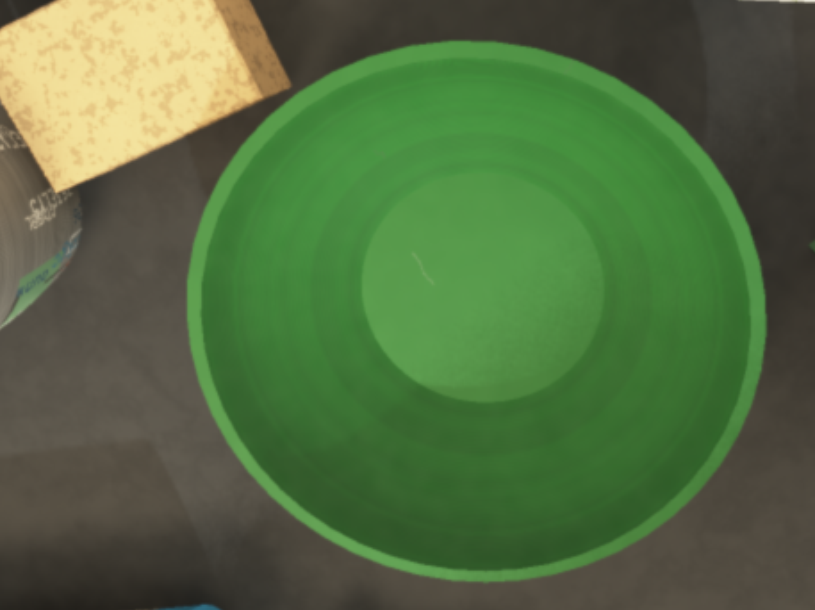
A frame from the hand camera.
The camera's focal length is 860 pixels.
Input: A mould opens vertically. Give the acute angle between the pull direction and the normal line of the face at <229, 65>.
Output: 1 deg
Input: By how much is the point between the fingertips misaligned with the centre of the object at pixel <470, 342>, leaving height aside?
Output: 2.2 centimetres
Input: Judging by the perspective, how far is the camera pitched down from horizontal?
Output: 68 deg
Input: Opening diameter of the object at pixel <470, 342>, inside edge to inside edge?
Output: 13.3 centimetres
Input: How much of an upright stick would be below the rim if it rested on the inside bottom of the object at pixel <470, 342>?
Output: 3.6 centimetres
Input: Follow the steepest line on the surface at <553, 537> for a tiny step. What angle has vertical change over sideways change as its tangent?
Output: 60 deg
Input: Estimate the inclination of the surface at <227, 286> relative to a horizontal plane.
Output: 58 deg
